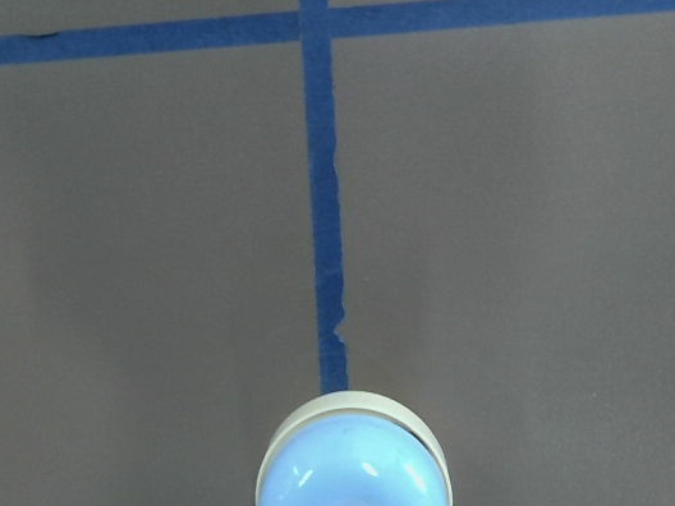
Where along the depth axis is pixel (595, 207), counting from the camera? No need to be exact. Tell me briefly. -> The range from the camera to pixel (595, 207) is 20 cm.
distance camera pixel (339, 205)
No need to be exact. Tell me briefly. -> Pixel (339, 205) sits 21 cm from the camera.
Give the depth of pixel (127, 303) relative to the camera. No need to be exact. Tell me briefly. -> From where the picture was taken, pixel (127, 303) is about 21 cm away.
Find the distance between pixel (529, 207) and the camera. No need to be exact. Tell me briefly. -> From where the picture was taken, pixel (529, 207) is about 20 cm away.
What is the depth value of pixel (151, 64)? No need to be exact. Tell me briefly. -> Looking through the camera, pixel (151, 64) is about 21 cm away.
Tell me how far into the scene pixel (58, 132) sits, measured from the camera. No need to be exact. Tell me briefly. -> The distance from the camera to pixel (58, 132) is 21 cm.
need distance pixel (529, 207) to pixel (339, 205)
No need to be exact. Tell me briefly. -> Between pixel (529, 207) and pixel (339, 205), the distance is 7 cm.
